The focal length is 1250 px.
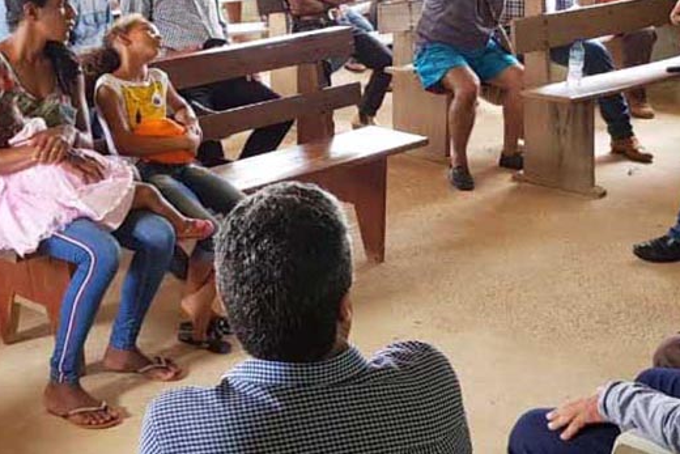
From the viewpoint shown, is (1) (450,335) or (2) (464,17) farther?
(2) (464,17)

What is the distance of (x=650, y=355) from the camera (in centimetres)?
380

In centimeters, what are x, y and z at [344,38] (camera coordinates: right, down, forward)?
(2, -76, 501)

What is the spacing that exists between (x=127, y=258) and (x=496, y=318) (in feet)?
4.80

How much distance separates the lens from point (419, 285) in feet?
14.5

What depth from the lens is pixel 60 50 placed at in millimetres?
3738

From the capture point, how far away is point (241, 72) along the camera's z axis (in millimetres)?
4597

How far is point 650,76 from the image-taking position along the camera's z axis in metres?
5.63

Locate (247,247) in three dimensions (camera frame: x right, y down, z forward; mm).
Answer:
(-121, 27, 1653)

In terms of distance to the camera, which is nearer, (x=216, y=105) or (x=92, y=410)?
(x=92, y=410)

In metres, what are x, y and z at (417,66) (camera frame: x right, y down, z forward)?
(0.36, -0.75, 5.78)

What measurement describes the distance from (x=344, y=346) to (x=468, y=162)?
14.2 feet

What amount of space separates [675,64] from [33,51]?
3.35 metres

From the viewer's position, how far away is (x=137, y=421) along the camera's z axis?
344 centimetres

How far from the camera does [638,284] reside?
438 cm

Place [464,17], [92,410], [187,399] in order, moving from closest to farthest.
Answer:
1. [187,399]
2. [92,410]
3. [464,17]

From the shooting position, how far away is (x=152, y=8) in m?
5.12

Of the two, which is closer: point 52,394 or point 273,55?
point 52,394

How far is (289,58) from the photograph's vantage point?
476 cm

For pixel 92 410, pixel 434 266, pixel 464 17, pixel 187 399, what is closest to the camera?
pixel 187 399

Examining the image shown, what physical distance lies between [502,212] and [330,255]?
12.0 feet

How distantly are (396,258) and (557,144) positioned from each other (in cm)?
116

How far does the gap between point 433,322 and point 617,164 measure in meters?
2.17
